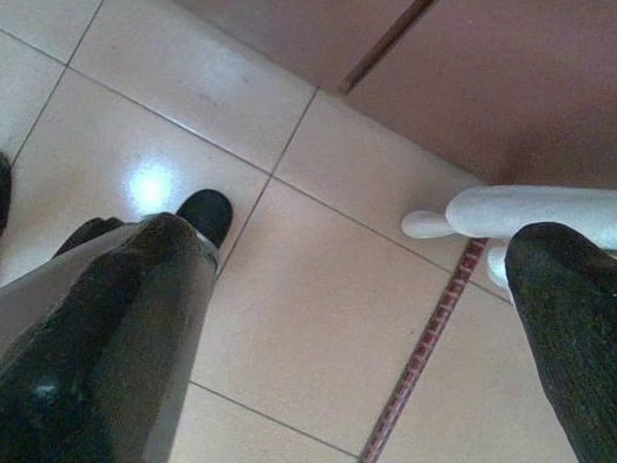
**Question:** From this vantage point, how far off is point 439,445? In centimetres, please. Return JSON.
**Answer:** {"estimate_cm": 70.2}

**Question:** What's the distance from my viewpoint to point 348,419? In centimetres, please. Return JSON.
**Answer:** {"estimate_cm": 68.6}

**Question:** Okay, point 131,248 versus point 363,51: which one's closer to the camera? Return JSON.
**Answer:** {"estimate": "point 131,248"}

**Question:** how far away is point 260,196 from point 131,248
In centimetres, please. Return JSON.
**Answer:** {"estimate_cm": 56.8}

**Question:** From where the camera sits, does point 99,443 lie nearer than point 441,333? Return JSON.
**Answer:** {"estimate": true}

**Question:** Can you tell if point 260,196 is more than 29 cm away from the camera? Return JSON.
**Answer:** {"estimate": true}

